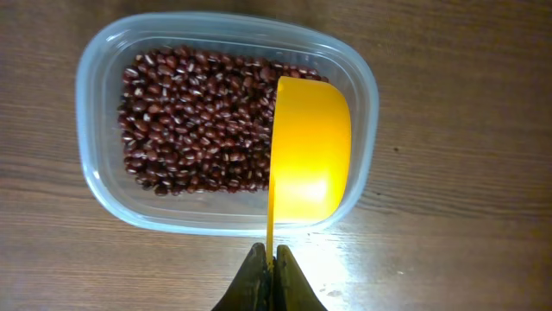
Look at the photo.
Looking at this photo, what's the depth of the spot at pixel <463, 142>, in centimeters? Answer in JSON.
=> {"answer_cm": 25.3}
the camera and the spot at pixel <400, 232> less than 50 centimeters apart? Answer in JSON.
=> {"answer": true}
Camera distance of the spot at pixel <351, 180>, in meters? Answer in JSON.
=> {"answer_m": 0.167}
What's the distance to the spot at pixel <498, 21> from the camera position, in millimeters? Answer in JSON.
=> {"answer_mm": 230}
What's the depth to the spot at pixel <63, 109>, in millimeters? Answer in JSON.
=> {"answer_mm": 206}
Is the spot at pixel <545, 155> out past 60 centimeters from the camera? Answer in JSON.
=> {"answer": false}
